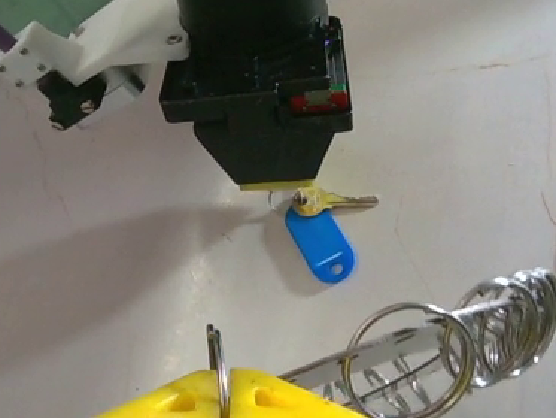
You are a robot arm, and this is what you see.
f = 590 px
Report the point-to-point distance between the spot at pixel (403, 196) and the spot at pixel (42, 108). (Unit: millimeters)
Answer: Approx. 258 millimeters
Report the point-to-point distance between the spot at pixel (73, 317) and the spot at pixel (97, 367). (Unit: millimeters)
Answer: Approx. 34 millimeters
Report the point-to-point distance between the spot at pixel (519, 272) and the spot at pixel (520, 384). (Unit: millimeters)
Answer: Approx. 46 millimeters
How much farther from the viewer is the spot at pixel (73, 317) than the spot at pixel (520, 384) in millimeters?
Answer: Approx. 69 millimeters
How far away does the spot at pixel (97, 367) sit from the point where this was shot in millimeters?
Answer: Approx. 294 millimeters
What's the distance to the spot at pixel (403, 196) from the camera position in millimeters?
Answer: Approx. 293 millimeters
Would you say the spot at pixel (42, 108) sits under 500 millimeters away from the camera?
Answer: Yes
